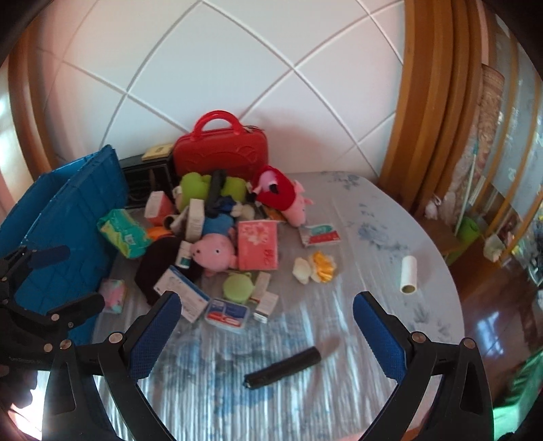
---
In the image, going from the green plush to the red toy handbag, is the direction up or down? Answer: up
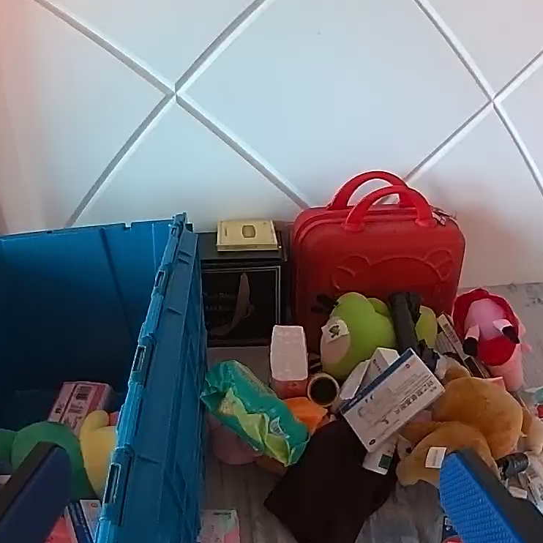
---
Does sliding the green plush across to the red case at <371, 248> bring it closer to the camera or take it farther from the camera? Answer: farther
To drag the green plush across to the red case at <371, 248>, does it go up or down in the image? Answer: up
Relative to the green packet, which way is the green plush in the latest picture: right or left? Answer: left
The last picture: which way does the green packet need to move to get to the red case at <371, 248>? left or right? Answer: right
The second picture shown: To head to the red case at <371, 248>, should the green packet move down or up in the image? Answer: up
